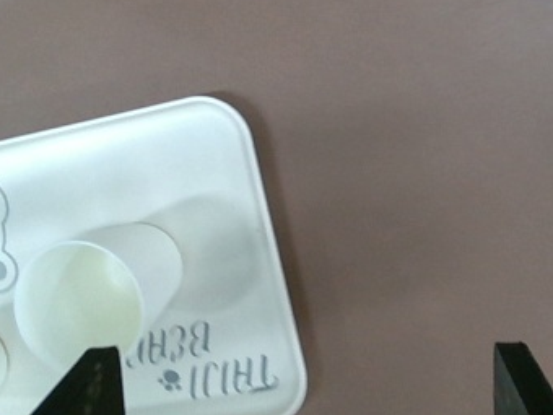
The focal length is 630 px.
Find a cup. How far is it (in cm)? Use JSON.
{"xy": [96, 288], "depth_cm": 37.7}
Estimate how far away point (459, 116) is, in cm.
39.0
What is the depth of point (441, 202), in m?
0.396
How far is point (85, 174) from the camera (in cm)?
42.1
